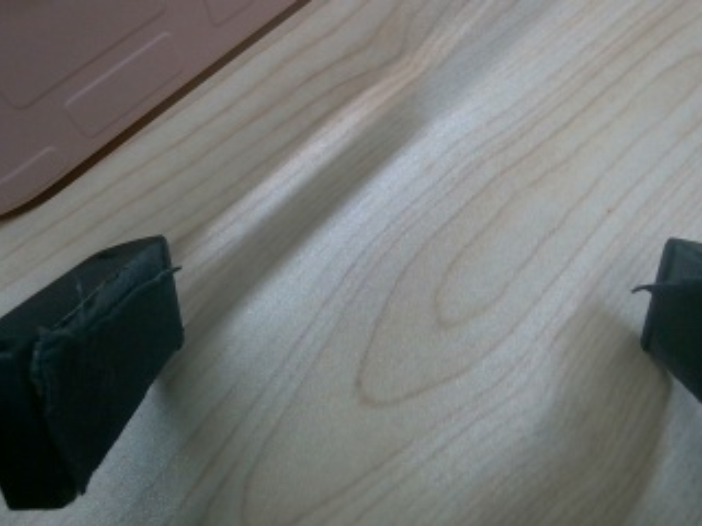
1. How far from the camera would you say point 516,231 is?
102 mm
2. Which one's nearer, point 648,404 or point 354,84?
point 648,404
3. Give me the range from the camera to point 86,200.
111 mm
4. Could you estimate how far point 560,362 is from the camera?
91 mm
